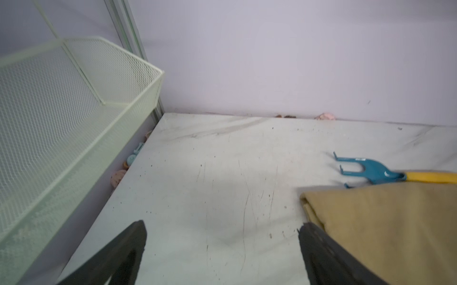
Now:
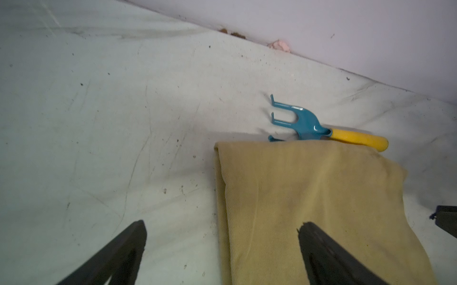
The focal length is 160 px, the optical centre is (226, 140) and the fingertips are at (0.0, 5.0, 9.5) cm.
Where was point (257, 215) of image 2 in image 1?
[362, 252]
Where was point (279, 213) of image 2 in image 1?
[384, 250]
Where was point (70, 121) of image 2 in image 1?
[198, 189]
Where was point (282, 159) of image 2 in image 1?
[365, 201]
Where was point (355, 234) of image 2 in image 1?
out of view
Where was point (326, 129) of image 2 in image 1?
[398, 173]
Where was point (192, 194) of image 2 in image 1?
[292, 238]
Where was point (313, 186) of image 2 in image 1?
[409, 223]
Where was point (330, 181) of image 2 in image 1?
[426, 218]
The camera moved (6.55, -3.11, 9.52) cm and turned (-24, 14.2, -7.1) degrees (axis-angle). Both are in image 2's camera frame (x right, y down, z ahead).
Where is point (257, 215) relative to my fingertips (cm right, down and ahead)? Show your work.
Same point in image 1: (362, 252)
Lens distortion: small
Without the rotation = (362, 252) rotated by (24, -14.2, 7.1) degrees = (283, 172)
Disparity in y = 172 − 215 = -43 px
Pixels from centre = 172 − 140 = 32 px
Depth = (focal length × move down − pixels from centre × move ahead) / disparity = (160 × (-3.11) − 32 × 9.52) / (-43) = (-497.6 − 304.64) / (-43) = -802.24 / (-43) = 18.7 cm
Right of the camera ≈ 3.6 cm
Down from the camera ≈ 8.2 cm
From the fingertips = (right, down, depth) − fingertips = (3.6, 8.2, 18.7) − (0.0, 5.0, 9.5) = (3.6, 3.2, 9.2) cm
Would the fingertips close on that exact spot? no
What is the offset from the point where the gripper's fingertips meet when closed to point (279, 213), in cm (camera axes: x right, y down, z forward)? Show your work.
Same point in image 1: (384, 250)
Lens distortion: small
Without the rotation = (384, 250) rotated by (24, -14.2, 7.1) degrees = (297, 171)
Disparity in y = 171 − 213 = -42 px
Pixels from centre = 171 − 140 = 31 px
Depth = (focal length × move down − pixels from centre × move ahead) / disparity = (160 × (-3.11) − 31 × 9.52) / (-42) = (-497.6 − 295.12) / (-42) = -792.72 / (-42) = 18.9 cm
Right of the camera ≈ 6.3 cm
Down from the camera ≈ 8.1 cm
From the fingertips = (right, down, depth) − fingertips = (6.3, 8.1, 18.9) − (0.0, 5.0, 9.5) = (6.3, 3.1, 9.4) cm
Would the fingertips close on that exact spot? no
